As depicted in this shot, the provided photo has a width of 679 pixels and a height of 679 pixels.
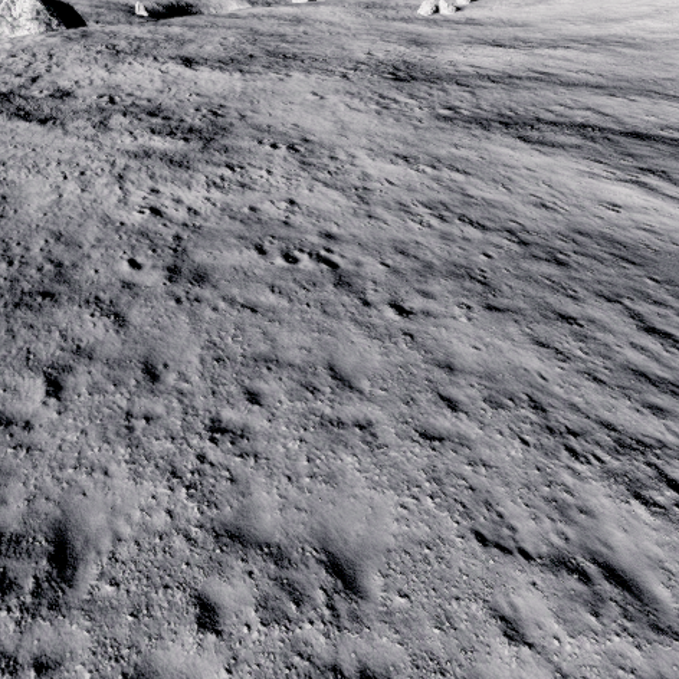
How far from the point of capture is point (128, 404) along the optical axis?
29.8 feet

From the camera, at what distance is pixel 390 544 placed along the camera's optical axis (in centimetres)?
709

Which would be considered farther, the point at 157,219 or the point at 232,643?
the point at 157,219

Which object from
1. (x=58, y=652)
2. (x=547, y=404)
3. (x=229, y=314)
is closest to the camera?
(x=58, y=652)

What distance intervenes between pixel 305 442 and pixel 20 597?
15.6 feet

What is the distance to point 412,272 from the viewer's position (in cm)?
1362

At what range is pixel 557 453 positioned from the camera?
8624 millimetres

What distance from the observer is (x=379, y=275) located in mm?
13424

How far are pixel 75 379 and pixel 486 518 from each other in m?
8.51

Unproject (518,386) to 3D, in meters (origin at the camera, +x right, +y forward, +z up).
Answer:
(3.82, 10.00, -1.02)

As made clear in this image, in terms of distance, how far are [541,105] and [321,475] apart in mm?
33071

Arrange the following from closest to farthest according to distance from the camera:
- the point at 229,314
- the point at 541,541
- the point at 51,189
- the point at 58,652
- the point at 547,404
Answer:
1. the point at 58,652
2. the point at 541,541
3. the point at 547,404
4. the point at 229,314
5. the point at 51,189

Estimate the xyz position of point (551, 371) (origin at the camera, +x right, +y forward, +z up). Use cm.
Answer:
(471, 1042, -73)

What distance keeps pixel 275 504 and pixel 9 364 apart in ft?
22.8

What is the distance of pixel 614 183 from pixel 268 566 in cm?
2113

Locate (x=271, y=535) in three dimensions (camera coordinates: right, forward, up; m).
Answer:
(-1.08, 7.10, -3.06)

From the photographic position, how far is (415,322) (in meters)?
11.7

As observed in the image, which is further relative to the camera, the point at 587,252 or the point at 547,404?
the point at 587,252

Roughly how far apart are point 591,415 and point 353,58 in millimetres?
47721

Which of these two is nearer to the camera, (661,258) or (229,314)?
(229,314)

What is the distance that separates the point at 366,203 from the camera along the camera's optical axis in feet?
57.6

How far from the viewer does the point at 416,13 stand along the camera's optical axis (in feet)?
265

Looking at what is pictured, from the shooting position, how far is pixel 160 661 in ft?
18.8
